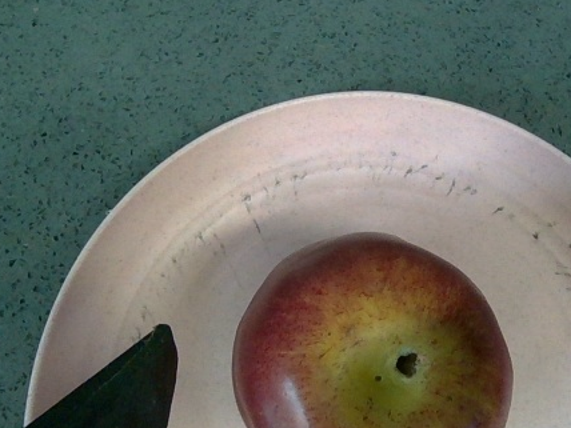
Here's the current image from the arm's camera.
the surface at 442,156 camera range:
21.3 centimeters
the surface at 316,156 camera depth:
21.6 centimeters
camera range to the surface at 482,10:
26.5 centimeters
how much farther the surface at 466,258 is than the surface at 346,418:
8.7 centimeters
the surface at 475,160 vs the surface at 480,107 nearer:
the surface at 475,160
